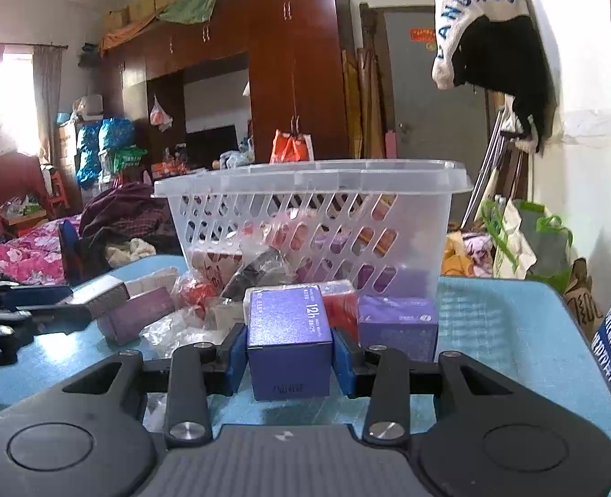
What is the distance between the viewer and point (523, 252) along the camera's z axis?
625 millimetres

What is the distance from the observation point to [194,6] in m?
2.315

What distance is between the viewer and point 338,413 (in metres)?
0.176

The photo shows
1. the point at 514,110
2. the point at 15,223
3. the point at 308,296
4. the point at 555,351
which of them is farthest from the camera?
the point at 15,223

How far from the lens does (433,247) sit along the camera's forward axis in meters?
0.221

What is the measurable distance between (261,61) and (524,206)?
2.280 m

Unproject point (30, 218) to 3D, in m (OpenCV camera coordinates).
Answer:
(-2.267, -0.257, 2.111)

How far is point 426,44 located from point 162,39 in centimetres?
235.8

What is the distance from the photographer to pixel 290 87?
234.4 cm

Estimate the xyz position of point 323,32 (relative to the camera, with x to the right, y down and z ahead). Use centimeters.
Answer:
(14.6, -158.7, 213.0)

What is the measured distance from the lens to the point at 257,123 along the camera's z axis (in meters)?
2.508

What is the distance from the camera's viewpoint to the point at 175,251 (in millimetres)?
1204

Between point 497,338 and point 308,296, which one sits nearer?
point 308,296

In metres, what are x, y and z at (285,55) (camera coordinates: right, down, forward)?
(-0.134, -1.464, 2.270)

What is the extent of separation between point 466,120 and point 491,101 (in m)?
0.270

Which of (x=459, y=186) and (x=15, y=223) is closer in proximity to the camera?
(x=459, y=186)

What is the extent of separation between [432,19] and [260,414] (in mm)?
2861

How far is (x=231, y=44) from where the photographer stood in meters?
2.372

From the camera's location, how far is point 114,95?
294.1cm

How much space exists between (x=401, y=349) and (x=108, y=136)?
3308 millimetres

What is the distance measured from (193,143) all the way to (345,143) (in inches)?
62.35

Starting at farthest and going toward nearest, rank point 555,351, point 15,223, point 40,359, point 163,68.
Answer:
point 163,68
point 15,223
point 40,359
point 555,351

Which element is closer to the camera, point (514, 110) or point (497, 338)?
point (497, 338)
